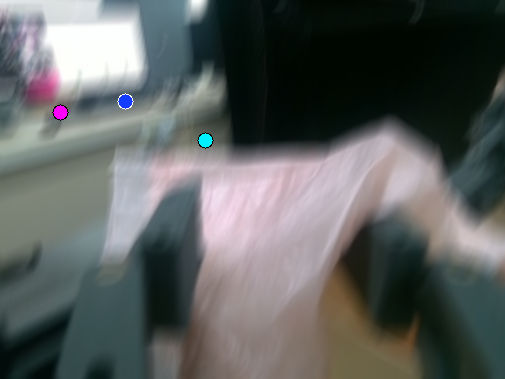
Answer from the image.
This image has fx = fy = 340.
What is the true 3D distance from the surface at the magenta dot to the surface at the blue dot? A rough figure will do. 0.3 metres
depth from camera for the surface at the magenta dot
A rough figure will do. 1.5 metres
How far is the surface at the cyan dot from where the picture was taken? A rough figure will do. 1.7 metres
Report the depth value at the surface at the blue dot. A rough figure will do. 1.6 metres
